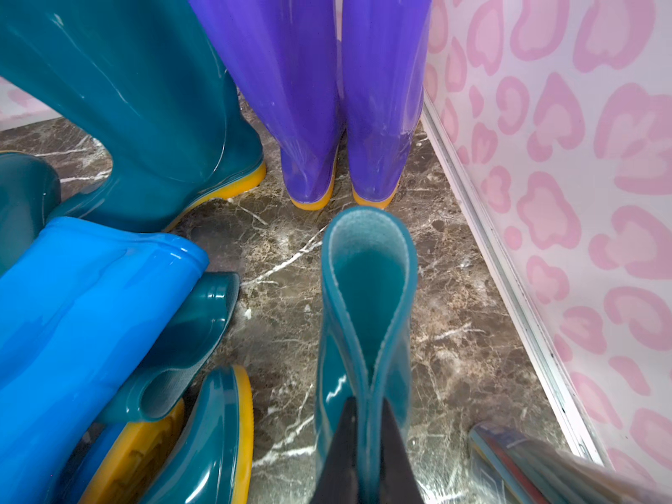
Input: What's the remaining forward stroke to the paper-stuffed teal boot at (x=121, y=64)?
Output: 153 mm.
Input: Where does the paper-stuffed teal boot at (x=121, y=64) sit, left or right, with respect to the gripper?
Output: Left.
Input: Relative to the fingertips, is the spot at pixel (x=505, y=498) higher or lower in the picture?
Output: Lower.
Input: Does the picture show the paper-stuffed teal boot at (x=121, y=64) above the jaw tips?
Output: Yes.
